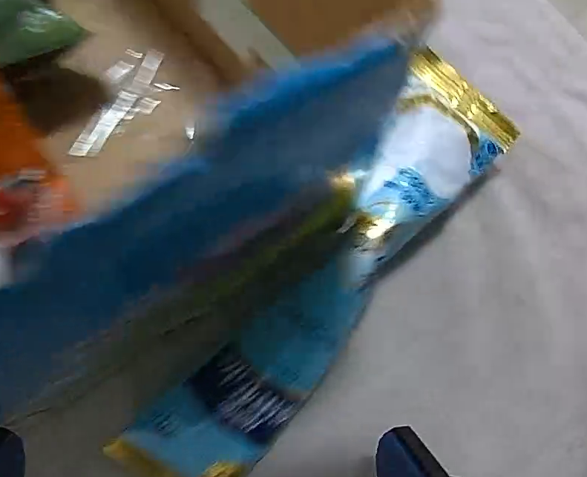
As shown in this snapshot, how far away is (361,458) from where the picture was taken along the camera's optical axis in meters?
0.137

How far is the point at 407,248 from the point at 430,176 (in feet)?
0.089

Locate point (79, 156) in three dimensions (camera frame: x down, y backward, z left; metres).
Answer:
(-0.033, -0.157, 0.080)

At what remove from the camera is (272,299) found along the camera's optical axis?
0.484 feet

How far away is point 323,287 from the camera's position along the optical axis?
0.148 meters

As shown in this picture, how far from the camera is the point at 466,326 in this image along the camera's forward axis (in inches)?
5.84

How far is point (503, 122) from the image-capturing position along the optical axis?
16.7 centimetres

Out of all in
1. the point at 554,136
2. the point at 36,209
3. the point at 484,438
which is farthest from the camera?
the point at 554,136

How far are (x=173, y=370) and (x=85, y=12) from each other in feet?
0.535

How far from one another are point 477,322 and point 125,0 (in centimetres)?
19.5

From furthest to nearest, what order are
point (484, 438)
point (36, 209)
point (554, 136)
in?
point (554, 136) → point (484, 438) → point (36, 209)

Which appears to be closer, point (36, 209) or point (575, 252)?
point (36, 209)

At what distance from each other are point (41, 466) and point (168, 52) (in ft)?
0.556

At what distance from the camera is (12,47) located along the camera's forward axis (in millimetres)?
132

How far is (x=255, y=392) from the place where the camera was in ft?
0.455

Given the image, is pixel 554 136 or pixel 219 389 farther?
pixel 554 136

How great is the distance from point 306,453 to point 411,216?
3.38 inches

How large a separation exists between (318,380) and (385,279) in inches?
1.60

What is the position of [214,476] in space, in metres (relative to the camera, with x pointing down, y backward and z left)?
(0.077, -0.131, 0.023)

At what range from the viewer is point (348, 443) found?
5.43 inches

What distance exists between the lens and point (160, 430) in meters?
0.133

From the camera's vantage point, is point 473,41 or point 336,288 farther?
point 473,41

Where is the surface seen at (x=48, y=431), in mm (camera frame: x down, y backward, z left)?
(69, -135, 87)
